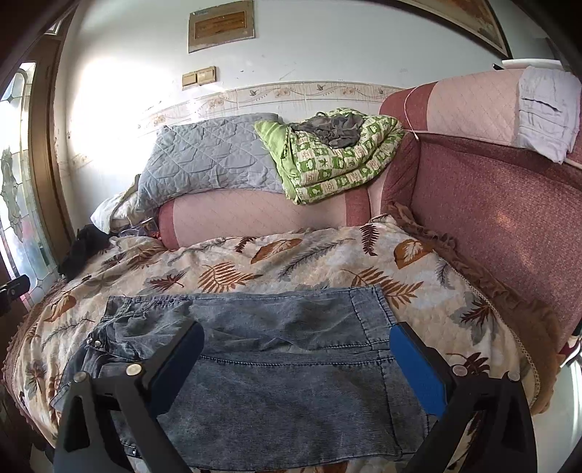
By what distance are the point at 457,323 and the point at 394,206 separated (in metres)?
0.496

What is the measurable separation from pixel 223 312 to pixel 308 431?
266 millimetres

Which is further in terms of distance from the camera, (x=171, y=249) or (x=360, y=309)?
(x=171, y=249)

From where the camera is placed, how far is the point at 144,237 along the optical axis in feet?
2.414

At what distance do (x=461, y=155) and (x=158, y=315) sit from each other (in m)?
0.853

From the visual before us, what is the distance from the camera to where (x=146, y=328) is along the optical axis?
1.136ft

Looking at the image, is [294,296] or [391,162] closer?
[294,296]

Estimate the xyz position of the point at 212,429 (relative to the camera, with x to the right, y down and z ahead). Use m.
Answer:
(-0.103, 0.215, 0.204)

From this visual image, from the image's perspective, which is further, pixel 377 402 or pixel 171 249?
pixel 171 249

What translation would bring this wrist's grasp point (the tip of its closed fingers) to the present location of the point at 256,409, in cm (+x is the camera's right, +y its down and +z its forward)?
(-4.9, 15.6, 10.3)

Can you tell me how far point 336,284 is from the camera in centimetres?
46.7

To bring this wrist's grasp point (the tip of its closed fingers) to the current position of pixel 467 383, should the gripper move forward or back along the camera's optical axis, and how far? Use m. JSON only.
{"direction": "back", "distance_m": 0.077}

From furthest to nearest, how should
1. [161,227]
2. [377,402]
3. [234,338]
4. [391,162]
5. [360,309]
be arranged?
[161,227], [391,162], [360,309], [234,338], [377,402]

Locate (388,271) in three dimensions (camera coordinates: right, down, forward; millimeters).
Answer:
(220, 35, 494)

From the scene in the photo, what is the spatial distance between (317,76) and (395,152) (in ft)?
1.733

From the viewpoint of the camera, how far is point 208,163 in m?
0.675

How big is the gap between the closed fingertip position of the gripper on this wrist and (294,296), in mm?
314

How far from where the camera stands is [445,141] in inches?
18.69

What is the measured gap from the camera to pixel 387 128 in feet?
2.014

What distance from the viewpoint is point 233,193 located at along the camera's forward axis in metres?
0.734

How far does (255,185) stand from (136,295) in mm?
505

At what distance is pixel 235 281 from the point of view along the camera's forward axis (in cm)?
51.0

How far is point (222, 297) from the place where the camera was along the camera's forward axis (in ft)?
1.497

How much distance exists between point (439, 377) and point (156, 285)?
2.069ft

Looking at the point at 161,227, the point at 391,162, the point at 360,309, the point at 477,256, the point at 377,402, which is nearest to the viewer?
the point at 377,402

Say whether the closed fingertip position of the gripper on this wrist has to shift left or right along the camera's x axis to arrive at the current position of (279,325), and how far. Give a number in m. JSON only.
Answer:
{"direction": "left", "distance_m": 0.026}

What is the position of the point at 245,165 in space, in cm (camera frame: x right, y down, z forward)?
(-16.3, -30.0, 67.9)
